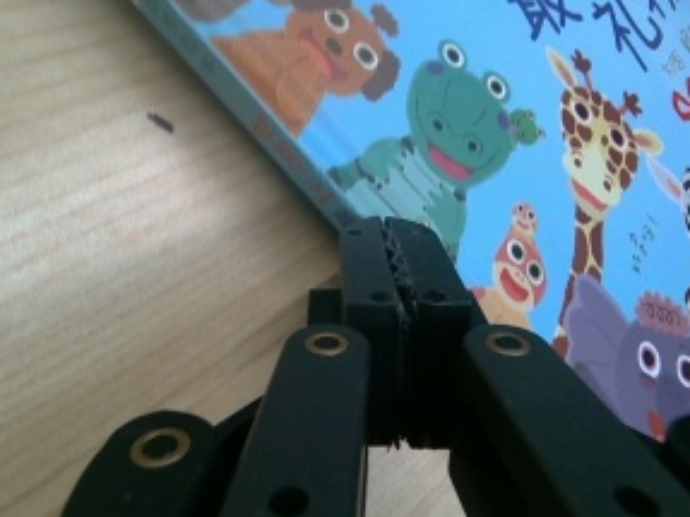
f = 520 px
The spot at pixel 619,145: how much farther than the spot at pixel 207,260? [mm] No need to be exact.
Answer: 75 mm.
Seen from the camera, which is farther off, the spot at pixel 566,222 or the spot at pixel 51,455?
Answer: The spot at pixel 566,222.
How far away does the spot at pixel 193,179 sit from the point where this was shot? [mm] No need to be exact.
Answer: 112 mm.
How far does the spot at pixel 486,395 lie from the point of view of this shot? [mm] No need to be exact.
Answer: 66 mm.
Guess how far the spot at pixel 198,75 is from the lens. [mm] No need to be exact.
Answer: 118 mm.
